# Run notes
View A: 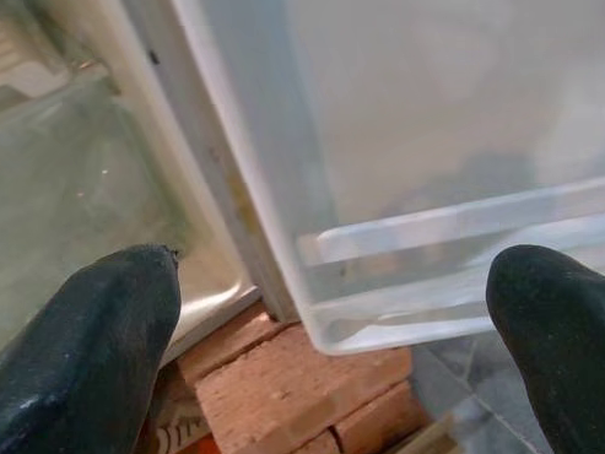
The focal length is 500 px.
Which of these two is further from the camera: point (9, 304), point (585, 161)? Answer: point (9, 304)
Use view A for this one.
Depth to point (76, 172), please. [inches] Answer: 17.7 inches
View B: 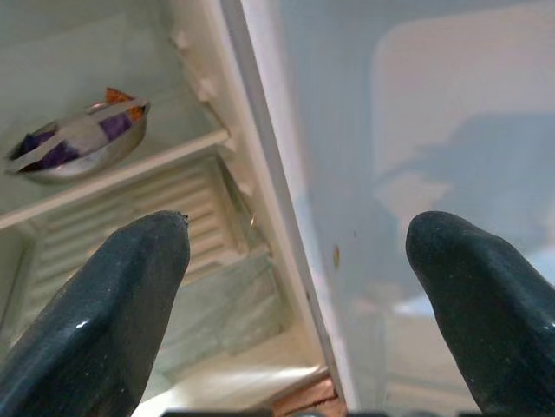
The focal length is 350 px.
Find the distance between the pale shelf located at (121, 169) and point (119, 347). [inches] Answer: 13.0 inches
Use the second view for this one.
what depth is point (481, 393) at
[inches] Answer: 2.8 inches
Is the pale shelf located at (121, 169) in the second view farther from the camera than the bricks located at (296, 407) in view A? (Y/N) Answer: N
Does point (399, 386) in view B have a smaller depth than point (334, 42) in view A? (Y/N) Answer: N
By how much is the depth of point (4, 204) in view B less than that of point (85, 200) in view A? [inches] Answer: 4.4 inches
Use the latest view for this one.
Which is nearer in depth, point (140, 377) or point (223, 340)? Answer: point (140, 377)
